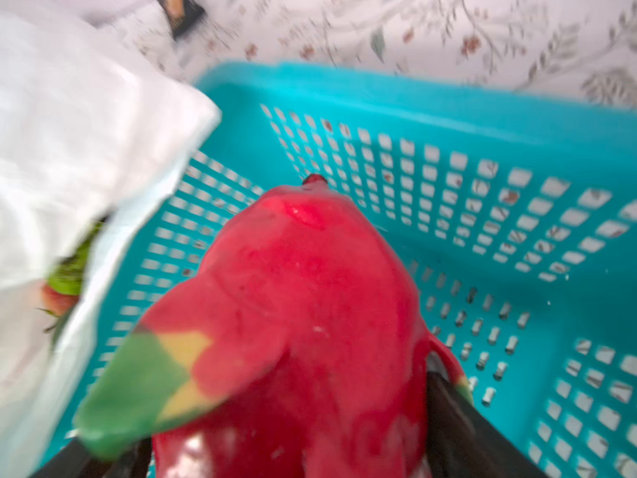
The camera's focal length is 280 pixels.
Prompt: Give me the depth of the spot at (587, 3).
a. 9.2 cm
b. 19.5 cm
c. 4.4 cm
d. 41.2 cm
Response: b.

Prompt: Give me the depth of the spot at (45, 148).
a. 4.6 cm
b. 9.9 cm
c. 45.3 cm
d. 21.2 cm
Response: b.

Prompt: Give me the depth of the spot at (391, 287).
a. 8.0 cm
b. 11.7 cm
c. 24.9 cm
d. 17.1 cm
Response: a.

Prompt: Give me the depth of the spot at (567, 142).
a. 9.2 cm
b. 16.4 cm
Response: a.

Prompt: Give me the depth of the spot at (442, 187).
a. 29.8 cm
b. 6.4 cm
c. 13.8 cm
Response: c.

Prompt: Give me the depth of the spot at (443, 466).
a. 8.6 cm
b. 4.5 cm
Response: a.

